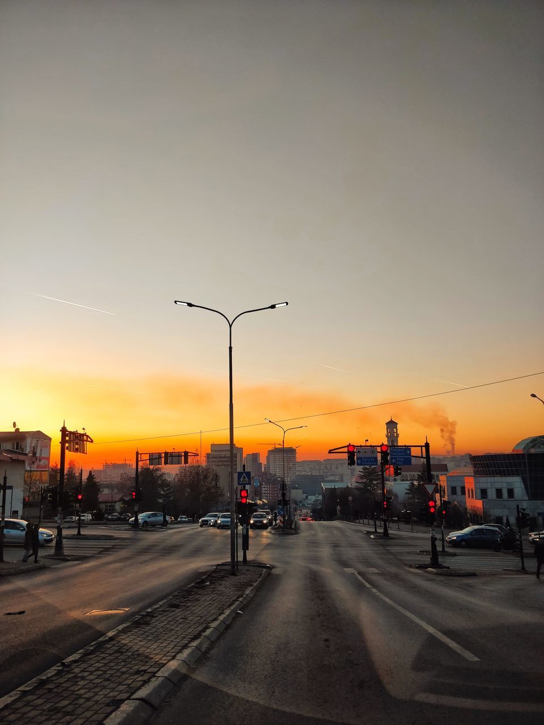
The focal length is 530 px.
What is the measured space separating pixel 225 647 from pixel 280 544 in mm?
29804

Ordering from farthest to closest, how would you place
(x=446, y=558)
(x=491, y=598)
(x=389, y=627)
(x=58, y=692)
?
1. (x=446, y=558)
2. (x=491, y=598)
3. (x=389, y=627)
4. (x=58, y=692)

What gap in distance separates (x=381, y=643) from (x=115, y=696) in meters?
5.19

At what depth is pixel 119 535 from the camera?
4238 cm

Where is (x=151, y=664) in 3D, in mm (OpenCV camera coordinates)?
(-1762, 4416, 7805)

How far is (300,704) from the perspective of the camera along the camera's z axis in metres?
6.62

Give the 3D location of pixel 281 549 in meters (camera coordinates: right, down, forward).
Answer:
(0.60, 11.91, 34.03)

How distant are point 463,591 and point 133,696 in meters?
13.6

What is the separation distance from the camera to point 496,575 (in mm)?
22391

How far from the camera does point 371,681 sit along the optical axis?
7.50 m

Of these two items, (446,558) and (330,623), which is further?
(446,558)

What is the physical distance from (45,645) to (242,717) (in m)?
5.17

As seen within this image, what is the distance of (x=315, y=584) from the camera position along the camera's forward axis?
18.5 meters

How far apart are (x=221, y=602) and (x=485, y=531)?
103 feet

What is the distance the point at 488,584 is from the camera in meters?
19.0

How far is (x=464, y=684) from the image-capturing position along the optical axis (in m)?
7.29

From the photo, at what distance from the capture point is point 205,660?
334 inches

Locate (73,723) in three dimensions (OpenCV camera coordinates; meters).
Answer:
(-2.10, 3.82, 5.64)

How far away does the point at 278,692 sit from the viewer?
7059mm

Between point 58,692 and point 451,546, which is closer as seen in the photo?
point 58,692

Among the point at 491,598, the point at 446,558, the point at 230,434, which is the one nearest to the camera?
the point at 491,598

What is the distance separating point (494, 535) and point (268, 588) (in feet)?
89.3
